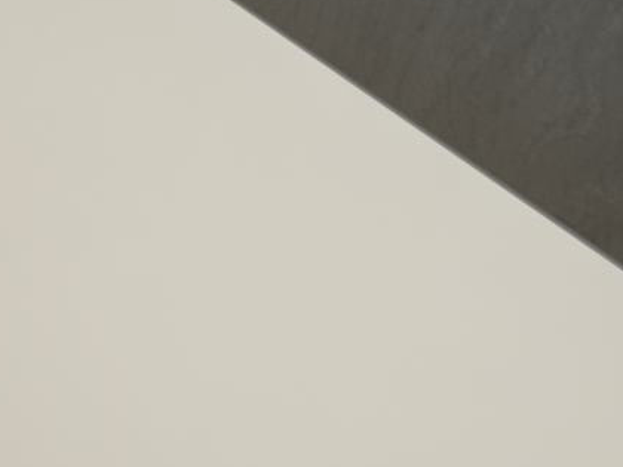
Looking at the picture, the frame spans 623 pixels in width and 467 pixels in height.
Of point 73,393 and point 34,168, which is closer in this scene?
point 34,168

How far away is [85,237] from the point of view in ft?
0.76

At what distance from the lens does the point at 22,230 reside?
0.24 m

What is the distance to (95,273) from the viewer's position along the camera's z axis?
23 cm

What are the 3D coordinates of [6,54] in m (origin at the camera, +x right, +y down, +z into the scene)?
(-0.05, -0.03, 0.22)

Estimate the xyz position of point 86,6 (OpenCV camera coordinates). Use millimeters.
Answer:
(-36, -36, 207)

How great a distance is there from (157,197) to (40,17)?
36mm

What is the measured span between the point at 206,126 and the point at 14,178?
0.05 m

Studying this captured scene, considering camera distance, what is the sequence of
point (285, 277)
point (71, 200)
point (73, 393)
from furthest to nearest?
point (73, 393)
point (71, 200)
point (285, 277)

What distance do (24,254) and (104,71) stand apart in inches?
2.0

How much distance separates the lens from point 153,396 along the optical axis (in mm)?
236

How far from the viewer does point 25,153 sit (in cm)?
23

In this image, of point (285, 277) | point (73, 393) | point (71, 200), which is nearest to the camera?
point (285, 277)

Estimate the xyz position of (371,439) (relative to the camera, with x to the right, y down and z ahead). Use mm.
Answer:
(9, 32, 204)

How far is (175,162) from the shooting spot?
0.68 feet

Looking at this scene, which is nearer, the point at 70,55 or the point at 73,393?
the point at 70,55

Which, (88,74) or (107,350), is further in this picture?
(107,350)

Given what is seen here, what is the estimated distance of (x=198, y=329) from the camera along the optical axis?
0.22m

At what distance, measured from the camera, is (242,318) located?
21 cm

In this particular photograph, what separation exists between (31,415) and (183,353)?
5 cm

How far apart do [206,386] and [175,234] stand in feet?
0.09

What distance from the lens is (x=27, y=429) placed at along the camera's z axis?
0.27 meters

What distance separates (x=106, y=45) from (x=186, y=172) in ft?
0.08
